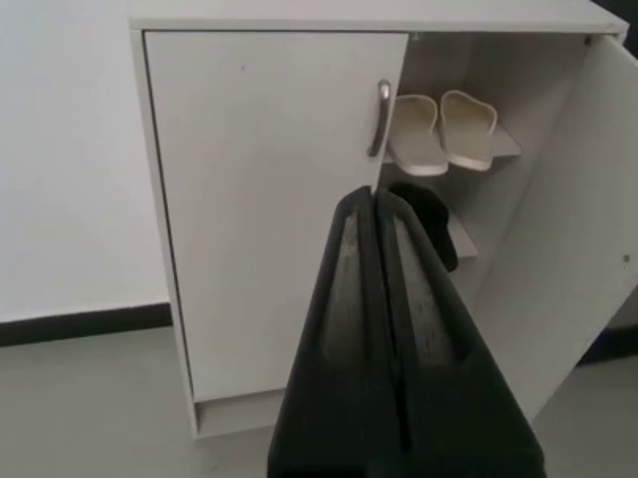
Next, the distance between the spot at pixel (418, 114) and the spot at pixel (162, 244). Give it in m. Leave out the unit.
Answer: 0.373
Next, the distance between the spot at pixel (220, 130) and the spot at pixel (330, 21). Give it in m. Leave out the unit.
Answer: 0.142
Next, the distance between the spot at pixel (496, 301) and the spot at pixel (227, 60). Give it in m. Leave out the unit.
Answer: 0.607
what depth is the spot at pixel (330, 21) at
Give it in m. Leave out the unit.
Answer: 0.445
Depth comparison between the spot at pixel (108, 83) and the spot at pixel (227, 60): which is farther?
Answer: spot at pixel (108, 83)
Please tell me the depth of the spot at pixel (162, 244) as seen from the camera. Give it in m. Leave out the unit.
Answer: 0.559
